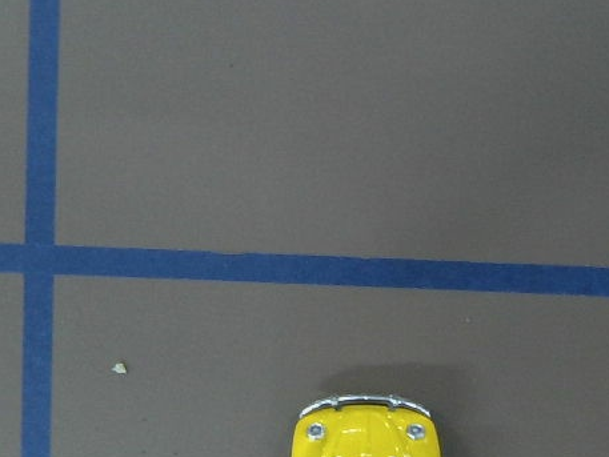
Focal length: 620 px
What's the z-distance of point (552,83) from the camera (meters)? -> Around 0.204m
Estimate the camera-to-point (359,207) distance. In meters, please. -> Around 0.210m
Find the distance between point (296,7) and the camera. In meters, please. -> Around 0.207m
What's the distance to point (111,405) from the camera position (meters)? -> Around 0.217m
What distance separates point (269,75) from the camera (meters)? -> Around 0.209m
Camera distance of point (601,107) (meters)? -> Around 0.204m
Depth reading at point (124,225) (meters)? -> Around 0.214m
